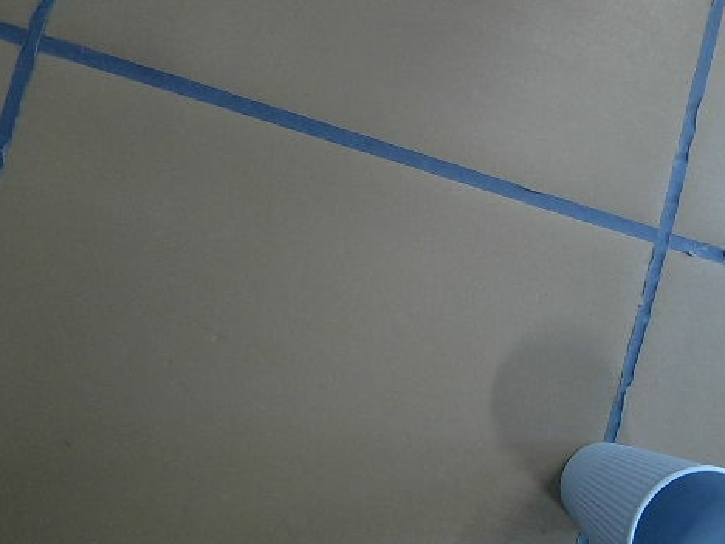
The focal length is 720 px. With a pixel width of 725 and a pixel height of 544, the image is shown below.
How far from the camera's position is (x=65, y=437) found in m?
0.41

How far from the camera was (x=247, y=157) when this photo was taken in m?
0.43

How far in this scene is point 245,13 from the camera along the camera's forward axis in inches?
16.85

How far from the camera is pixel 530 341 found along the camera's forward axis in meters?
0.45

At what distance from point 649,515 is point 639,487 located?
0.09m

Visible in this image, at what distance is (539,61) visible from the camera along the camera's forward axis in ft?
1.49

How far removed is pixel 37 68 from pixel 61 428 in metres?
0.20

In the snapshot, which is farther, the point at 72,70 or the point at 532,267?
the point at 532,267

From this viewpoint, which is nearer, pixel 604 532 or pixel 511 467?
pixel 604 532

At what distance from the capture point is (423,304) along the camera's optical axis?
17.47 inches

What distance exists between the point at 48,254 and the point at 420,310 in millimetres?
216

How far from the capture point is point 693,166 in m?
0.47

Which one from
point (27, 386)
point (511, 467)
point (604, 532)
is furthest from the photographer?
point (511, 467)

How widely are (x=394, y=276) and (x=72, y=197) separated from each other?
7.47 inches

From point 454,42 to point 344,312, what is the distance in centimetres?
18.1

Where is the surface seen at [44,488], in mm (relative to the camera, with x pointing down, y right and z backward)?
(121, -177, -412)

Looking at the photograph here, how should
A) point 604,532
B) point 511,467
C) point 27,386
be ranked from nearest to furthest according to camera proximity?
point 604,532 → point 27,386 → point 511,467

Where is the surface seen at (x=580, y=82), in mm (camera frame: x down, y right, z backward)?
(-122, 141, -459)

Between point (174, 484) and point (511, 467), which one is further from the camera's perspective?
point (511, 467)

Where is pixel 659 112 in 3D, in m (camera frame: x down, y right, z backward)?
(-0.106, 0.196, -0.467)

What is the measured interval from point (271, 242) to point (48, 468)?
0.18m

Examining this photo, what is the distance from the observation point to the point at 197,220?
0.42 metres

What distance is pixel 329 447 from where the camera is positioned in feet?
1.43
